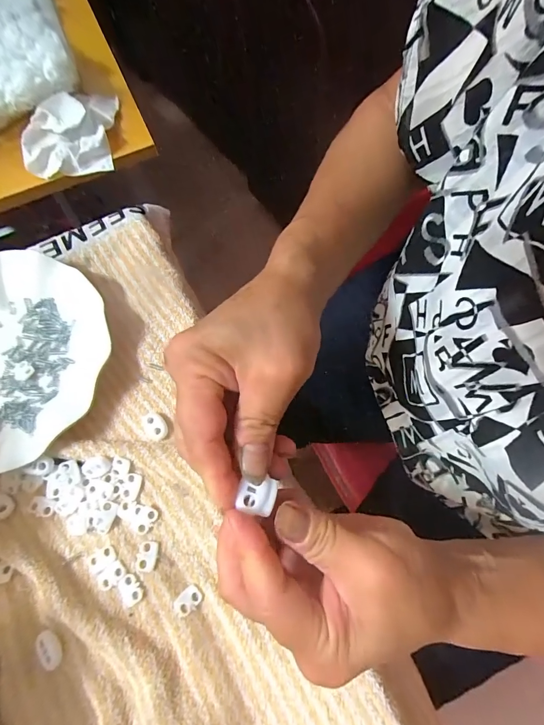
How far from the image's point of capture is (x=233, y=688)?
0.224 metres

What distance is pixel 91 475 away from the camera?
0.264 meters

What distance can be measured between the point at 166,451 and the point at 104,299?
0.481 ft

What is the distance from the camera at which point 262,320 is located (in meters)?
0.163

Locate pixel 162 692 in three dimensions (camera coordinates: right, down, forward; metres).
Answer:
(-0.067, 0.200, 0.219)

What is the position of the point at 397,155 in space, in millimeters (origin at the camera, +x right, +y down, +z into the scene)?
(90, -149, 259)

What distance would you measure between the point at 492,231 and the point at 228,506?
7.22 inches

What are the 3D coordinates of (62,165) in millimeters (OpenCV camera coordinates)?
(-216, -203, 371)

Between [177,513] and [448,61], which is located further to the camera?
[177,513]

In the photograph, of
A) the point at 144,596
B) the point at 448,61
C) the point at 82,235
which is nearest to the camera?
the point at 448,61

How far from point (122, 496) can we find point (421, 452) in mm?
233

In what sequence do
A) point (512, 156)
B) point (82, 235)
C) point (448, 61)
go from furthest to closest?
point (82, 235)
point (448, 61)
point (512, 156)

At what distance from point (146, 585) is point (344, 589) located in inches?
5.96

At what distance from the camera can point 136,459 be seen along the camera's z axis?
261 mm

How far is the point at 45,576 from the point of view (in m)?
0.235

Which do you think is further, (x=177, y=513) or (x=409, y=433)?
(x=409, y=433)

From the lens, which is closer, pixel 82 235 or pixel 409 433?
pixel 409 433

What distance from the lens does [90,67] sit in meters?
0.430

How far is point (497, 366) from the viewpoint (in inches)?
7.48

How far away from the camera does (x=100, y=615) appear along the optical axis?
0.234 m

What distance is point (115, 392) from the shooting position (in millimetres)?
292

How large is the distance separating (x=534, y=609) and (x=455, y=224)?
0.690ft

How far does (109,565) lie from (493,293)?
0.940ft
